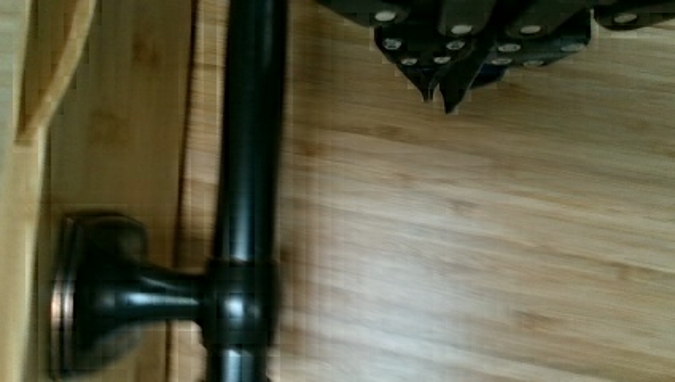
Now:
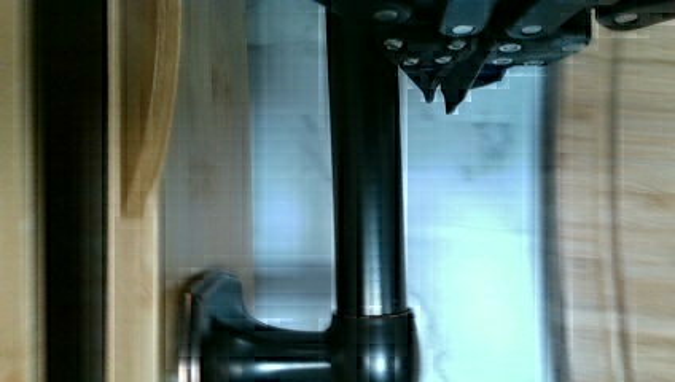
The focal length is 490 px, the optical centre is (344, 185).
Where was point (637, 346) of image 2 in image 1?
hidden
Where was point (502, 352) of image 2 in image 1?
hidden
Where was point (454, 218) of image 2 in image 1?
hidden
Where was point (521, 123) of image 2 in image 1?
hidden
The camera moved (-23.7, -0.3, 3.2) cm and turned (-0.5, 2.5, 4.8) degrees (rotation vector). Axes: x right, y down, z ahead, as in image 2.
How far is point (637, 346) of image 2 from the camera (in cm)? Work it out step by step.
Same point in image 1: hidden, so can't triangulate
Estimated depth ~ 21.7 cm
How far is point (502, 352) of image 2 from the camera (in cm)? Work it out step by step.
Same point in image 1: hidden, so can't triangulate
Estimated depth ~ 22.4 cm
